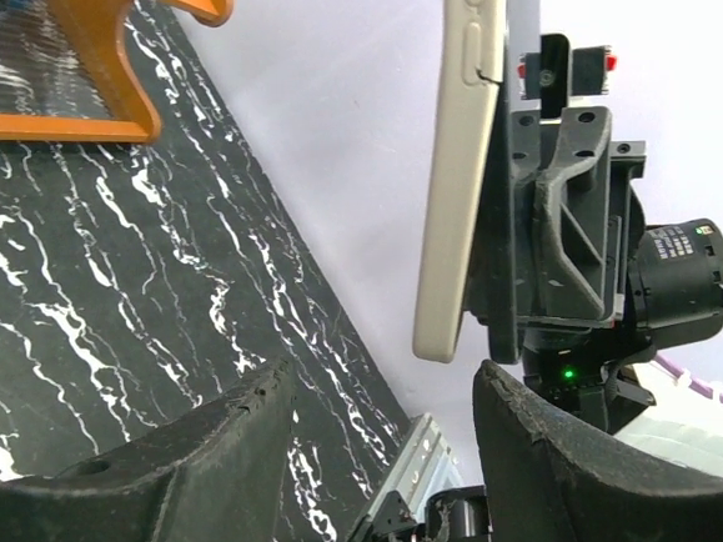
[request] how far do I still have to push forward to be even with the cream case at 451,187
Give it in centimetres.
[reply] 2.2 centimetres
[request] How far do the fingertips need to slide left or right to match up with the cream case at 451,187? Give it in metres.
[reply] right by 0.017 metres
